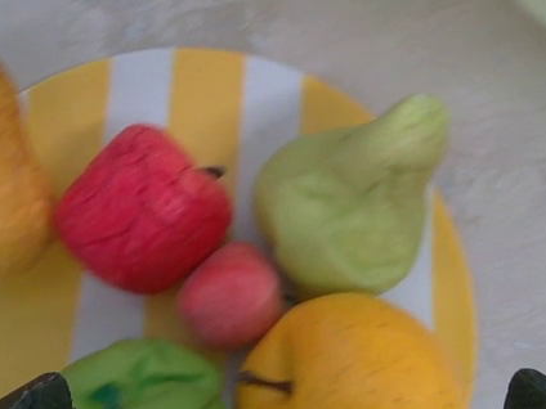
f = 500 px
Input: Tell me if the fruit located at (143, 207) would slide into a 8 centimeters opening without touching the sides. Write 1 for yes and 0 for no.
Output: 1
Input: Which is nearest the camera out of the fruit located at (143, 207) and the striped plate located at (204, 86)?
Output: The fruit.
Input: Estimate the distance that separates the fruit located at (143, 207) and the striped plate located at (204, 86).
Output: 9.6 centimeters.
